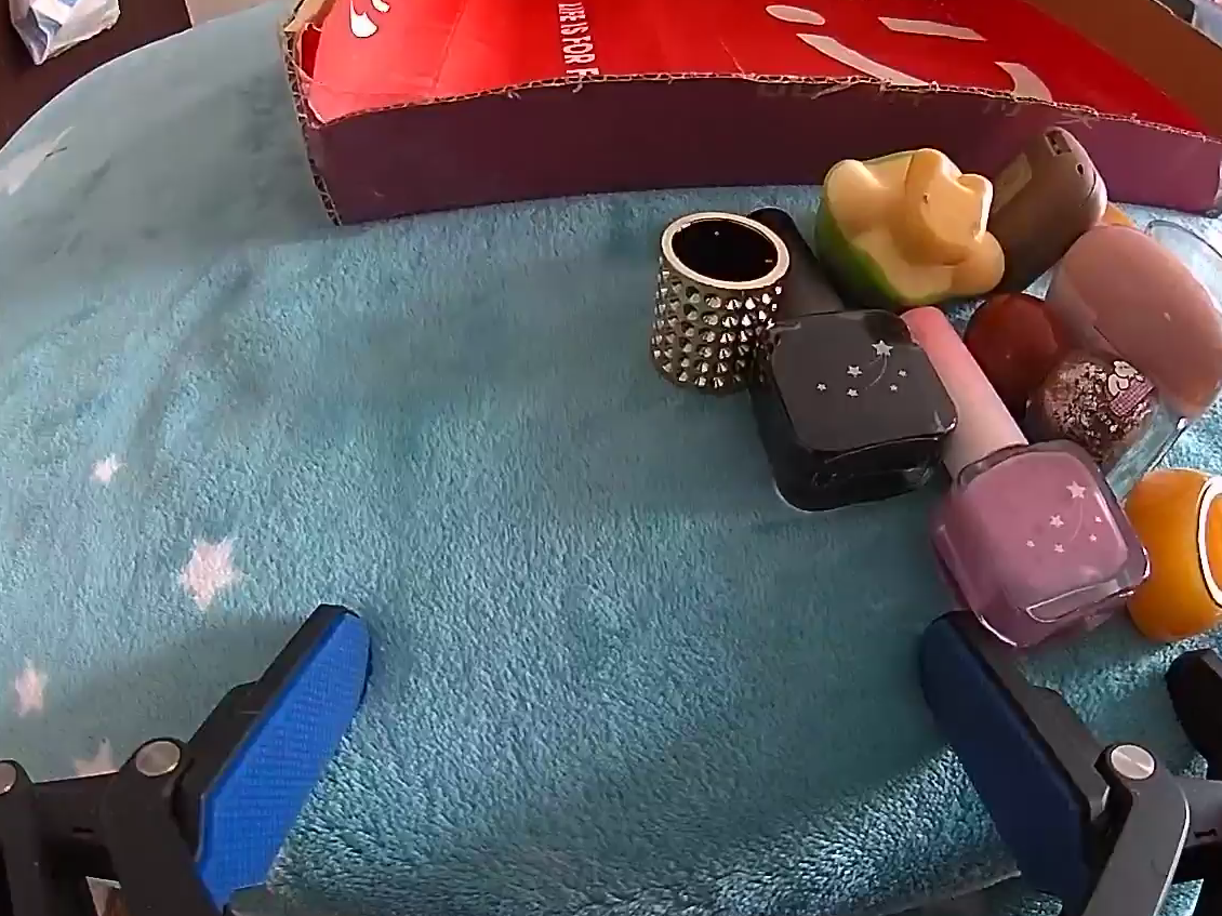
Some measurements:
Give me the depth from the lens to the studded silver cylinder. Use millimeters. 128
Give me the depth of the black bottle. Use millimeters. 116
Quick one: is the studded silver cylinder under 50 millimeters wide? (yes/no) yes
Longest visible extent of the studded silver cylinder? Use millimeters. 37
